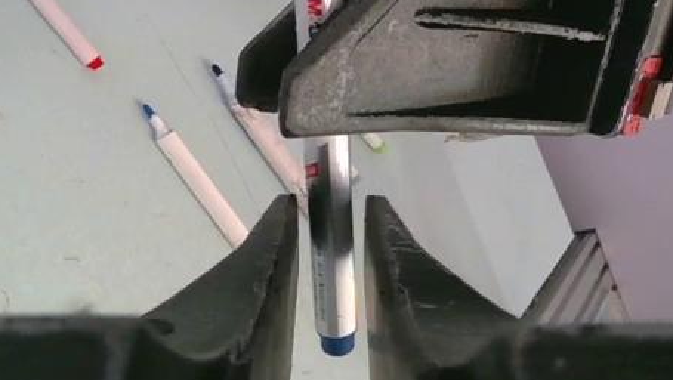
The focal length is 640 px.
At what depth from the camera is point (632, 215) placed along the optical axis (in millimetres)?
757

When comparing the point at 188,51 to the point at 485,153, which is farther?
the point at 485,153

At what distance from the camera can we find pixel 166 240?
0.350 m

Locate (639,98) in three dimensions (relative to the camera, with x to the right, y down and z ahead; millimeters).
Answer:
(73, -22, 150)

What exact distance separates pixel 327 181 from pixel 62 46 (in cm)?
24.9

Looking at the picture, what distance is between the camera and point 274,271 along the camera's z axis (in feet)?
0.323

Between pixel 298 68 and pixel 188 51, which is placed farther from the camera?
pixel 188 51

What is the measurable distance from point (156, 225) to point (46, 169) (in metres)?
0.065

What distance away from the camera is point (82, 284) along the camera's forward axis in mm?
312

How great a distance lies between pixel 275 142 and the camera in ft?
1.341

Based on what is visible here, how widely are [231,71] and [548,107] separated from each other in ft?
0.953

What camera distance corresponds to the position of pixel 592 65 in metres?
0.144

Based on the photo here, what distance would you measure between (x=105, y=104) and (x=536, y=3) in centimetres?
25.8

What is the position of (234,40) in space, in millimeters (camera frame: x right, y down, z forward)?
(-68, -100, 417)

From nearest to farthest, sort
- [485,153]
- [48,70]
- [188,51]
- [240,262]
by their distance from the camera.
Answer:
1. [240,262]
2. [48,70]
3. [188,51]
4. [485,153]

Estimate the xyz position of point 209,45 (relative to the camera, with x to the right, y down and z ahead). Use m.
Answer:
(-0.081, -0.093, 0.400)

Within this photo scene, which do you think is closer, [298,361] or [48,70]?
[48,70]

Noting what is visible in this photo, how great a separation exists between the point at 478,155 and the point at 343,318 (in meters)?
0.492

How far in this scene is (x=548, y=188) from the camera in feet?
2.389

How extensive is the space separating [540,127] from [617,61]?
0.023m

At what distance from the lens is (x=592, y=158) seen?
0.757 meters

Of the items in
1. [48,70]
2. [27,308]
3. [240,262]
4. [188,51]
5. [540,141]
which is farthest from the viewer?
[540,141]

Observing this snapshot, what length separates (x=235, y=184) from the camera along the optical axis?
39.4 cm
